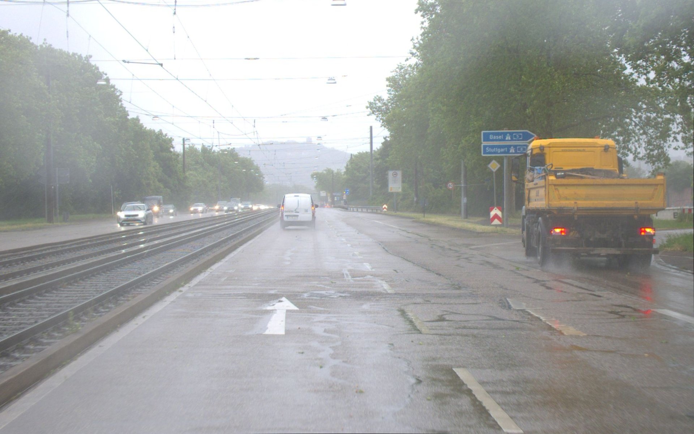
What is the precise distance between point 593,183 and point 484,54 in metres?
37.2

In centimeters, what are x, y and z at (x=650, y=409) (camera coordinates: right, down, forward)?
(223, 143, 905)

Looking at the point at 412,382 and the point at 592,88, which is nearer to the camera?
the point at 412,382

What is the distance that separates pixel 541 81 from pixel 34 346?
50263 millimetres

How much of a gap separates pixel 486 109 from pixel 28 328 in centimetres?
5259

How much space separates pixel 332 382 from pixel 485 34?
176 feet

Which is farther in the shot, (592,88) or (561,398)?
(592,88)

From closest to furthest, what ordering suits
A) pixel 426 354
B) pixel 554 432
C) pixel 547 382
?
1. pixel 554 432
2. pixel 547 382
3. pixel 426 354

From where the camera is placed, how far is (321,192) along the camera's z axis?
198ft

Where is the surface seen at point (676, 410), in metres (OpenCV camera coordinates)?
(2.47, 1.46, 9.22)

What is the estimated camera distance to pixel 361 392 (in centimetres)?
997

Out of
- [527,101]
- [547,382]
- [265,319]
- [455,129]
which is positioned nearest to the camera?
[547,382]

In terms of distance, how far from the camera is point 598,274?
24.8 meters

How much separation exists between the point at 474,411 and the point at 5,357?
574cm

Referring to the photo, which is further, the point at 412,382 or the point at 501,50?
the point at 501,50

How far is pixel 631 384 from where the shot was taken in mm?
10220

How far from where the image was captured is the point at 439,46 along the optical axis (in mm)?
68053

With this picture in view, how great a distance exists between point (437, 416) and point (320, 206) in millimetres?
51296

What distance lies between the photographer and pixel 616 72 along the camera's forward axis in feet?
215

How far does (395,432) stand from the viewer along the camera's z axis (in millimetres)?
8144

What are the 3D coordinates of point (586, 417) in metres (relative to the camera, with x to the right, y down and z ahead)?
(1.70, 1.43, 8.71)

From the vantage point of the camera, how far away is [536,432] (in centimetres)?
816

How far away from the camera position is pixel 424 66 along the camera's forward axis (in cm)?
6744
